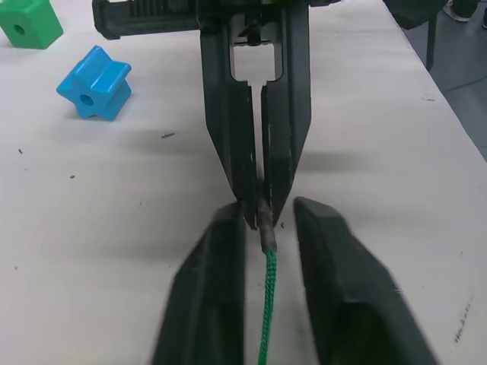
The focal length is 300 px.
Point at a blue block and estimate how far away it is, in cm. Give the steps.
Position in the image: (94, 71)
Endpoints: (77, 112), (121, 61)
Size in pixels = √((121 - 77)² + (112 - 61)²) = 67 px
Actual size ≈ 3.8 cm
Distance = focal length × actual size / size in pixels = 300 × 3.8 / 67 = 17.0 cm
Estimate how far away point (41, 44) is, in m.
0.220
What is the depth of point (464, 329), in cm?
9.8
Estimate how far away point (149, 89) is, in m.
0.190
